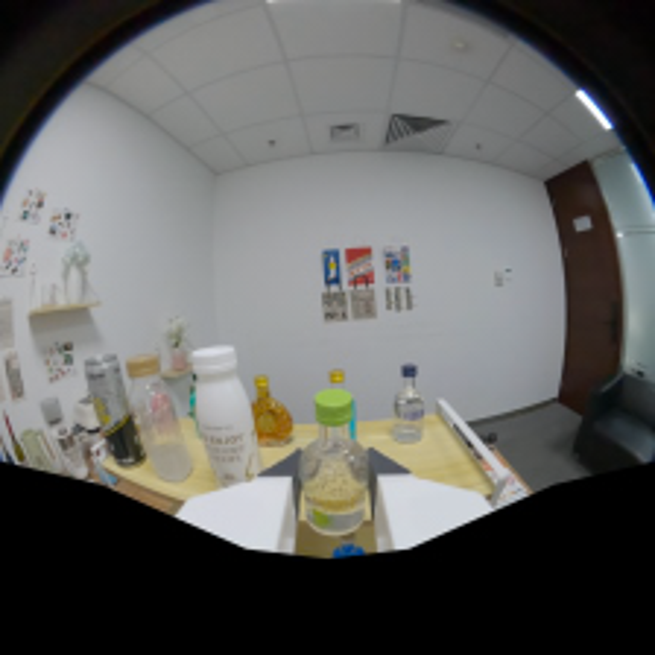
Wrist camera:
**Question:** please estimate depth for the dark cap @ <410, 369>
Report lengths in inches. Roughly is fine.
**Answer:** about 11 inches

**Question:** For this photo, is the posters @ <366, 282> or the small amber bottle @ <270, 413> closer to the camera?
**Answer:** the small amber bottle

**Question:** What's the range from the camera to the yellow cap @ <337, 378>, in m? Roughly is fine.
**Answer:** about 0.29 metres

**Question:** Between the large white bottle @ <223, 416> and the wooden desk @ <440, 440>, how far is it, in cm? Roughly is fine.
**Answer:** about 26 centimetres

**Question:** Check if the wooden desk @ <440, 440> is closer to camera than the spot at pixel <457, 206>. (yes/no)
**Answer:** yes

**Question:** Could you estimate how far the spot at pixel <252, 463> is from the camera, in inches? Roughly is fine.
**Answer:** about 8 inches

